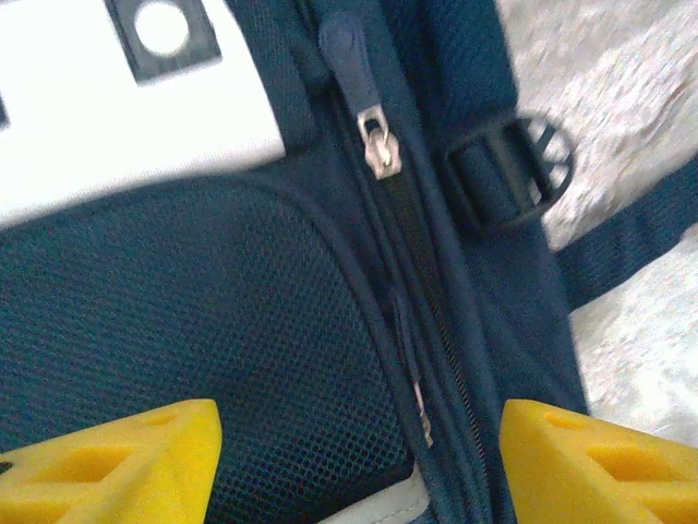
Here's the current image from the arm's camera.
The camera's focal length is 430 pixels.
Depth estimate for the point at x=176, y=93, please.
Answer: 118 mm
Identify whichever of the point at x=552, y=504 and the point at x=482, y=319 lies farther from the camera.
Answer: the point at x=482, y=319
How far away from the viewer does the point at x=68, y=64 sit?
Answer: 115 mm
